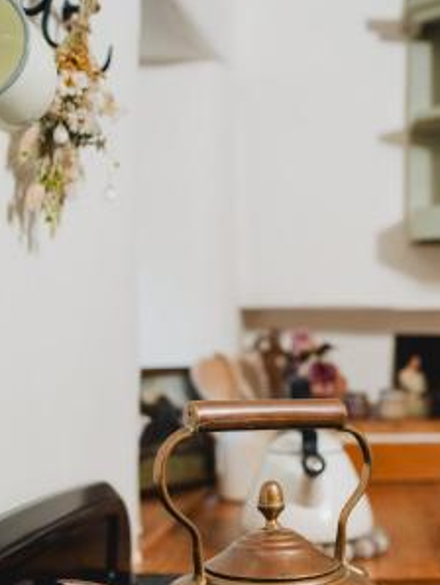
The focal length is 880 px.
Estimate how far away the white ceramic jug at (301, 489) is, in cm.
126.0
